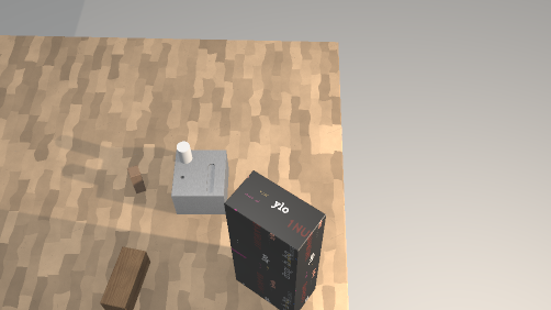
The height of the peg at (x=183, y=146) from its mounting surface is 3.3 centimeters.
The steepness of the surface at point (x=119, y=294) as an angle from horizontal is 0 deg.
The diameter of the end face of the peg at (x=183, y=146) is 2.2 centimeters.
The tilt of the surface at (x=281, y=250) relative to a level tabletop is 90 deg.
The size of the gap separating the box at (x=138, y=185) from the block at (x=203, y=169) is 5.7 centimeters.
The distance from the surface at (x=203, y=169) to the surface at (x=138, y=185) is 12.0 centimeters.
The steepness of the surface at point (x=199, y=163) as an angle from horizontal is 0 deg.
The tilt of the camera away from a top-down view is 35 deg.
